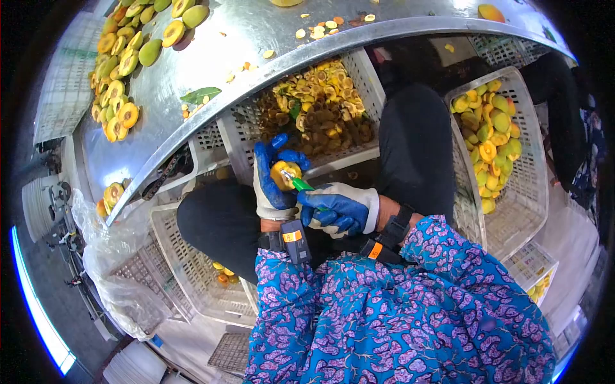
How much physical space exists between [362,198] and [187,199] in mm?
294

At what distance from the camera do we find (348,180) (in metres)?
0.666

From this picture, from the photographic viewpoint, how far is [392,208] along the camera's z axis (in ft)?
0.917

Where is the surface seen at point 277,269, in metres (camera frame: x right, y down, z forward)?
(-0.056, 0.107, 0.304)

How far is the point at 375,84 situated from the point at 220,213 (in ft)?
1.227

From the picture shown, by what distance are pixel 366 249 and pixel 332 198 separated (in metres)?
0.100

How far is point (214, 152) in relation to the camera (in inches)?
21.09

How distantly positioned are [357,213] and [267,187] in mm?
147

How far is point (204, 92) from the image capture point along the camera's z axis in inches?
9.70

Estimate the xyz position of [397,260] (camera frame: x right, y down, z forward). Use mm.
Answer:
(143, 96, 299)

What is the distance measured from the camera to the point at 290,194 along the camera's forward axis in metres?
0.349

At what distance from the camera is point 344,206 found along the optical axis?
10.89 inches

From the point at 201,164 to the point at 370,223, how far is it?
44.2 cm

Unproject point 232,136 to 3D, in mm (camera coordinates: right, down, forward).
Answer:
(-188, -157, 416)

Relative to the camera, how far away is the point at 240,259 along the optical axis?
320 mm

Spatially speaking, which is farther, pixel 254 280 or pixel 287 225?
pixel 254 280

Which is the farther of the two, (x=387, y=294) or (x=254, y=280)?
(x=254, y=280)

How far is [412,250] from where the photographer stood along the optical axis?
0.884 ft

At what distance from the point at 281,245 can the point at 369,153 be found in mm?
240

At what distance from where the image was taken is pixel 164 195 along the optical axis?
0.783 meters
